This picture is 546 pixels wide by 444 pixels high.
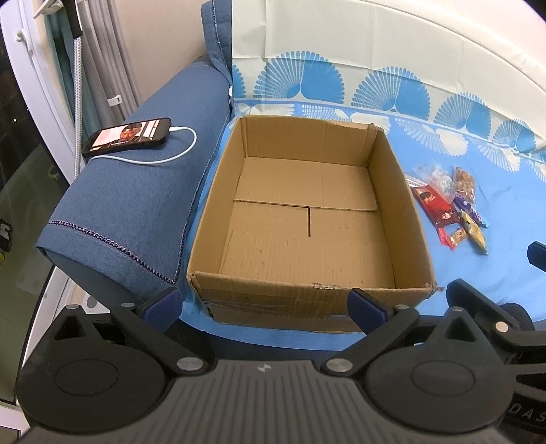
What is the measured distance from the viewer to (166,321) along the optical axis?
11.4 centimetres

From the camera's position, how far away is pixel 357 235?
1.316 ft

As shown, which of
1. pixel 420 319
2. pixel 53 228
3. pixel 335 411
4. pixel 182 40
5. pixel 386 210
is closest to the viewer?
pixel 335 411

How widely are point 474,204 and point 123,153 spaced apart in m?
0.73

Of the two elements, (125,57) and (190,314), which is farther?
(125,57)

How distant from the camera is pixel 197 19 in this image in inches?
25.56

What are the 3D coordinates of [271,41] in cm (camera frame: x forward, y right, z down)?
(56.7, 1.4, -51.7)

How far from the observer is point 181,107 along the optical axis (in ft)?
1.51

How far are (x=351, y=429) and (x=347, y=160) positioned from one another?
52.1 centimetres

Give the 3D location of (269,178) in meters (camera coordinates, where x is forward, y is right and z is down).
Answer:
(0.484, 0.005, -0.095)

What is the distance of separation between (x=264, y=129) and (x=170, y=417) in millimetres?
490

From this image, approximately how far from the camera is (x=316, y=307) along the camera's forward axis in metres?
0.27

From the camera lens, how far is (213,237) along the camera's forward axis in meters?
0.34

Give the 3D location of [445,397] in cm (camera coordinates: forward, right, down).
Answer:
(3.8, 4.2, 4.0)

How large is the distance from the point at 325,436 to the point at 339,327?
30.5 cm

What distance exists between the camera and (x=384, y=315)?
3.70 inches

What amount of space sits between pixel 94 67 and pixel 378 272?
0.93 m

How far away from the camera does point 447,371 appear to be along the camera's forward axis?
47 millimetres

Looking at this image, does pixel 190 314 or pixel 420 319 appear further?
pixel 190 314

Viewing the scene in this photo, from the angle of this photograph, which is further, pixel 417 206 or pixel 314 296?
pixel 417 206

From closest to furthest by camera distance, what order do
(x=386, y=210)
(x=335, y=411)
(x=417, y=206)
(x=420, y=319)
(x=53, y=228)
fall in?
(x=335, y=411) → (x=420, y=319) → (x=53, y=228) → (x=386, y=210) → (x=417, y=206)

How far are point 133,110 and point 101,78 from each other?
0.977 feet

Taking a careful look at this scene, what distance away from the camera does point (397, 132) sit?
631 millimetres
